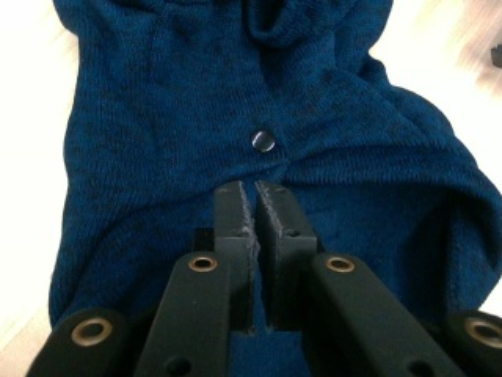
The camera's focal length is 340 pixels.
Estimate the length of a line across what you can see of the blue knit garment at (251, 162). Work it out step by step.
Actual size ≈ 19.3 cm
Endpoints: (66, 162), (474, 162)
Size in pixels = 474 - 66 = 408 px
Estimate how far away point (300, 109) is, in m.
0.181
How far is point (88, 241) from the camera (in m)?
0.142
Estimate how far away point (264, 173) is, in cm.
17.4
